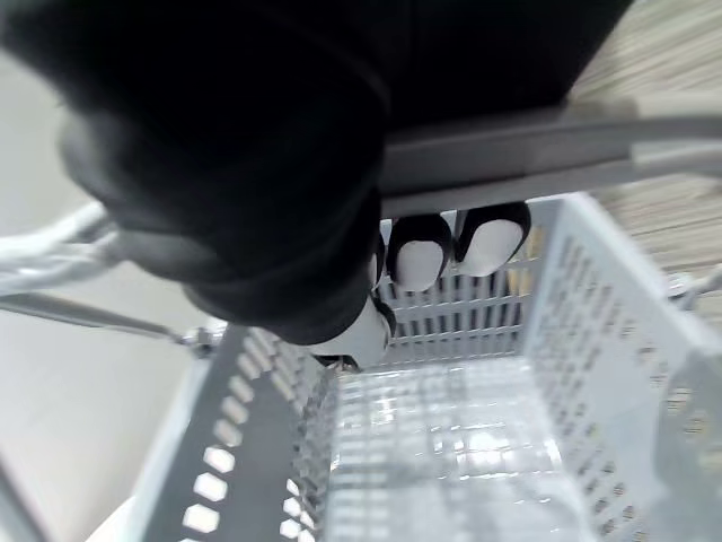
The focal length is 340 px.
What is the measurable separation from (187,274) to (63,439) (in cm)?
76.5

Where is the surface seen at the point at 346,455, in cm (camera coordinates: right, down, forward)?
(-0.5, 17.2, 34.3)

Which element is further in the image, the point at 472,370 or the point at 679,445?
the point at 472,370

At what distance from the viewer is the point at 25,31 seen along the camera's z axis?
0.039 meters

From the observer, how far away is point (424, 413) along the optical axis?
0.357 meters

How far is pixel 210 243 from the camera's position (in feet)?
0.178

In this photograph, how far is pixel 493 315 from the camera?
33.1cm

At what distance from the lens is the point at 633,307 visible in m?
0.186

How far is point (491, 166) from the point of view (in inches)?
2.58

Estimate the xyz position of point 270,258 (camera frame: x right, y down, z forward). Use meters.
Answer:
(-0.014, -0.005, 0.058)

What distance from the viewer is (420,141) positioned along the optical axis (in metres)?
0.064

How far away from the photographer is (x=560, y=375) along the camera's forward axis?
0.283 meters

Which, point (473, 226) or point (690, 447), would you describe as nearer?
point (473, 226)

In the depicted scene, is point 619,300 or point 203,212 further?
point 619,300

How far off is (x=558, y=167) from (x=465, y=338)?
0.305 meters

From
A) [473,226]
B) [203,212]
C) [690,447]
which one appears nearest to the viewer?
[203,212]

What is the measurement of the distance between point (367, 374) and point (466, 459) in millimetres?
130

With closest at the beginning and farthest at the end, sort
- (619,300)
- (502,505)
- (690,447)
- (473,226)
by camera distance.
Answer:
(473,226)
(690,447)
(619,300)
(502,505)

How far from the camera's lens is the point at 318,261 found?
6.3cm

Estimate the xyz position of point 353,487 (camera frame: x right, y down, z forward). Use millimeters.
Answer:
(2, 191, 322)

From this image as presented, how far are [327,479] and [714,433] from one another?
0.932 feet

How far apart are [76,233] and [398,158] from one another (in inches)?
2.76

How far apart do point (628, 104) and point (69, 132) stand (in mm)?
91
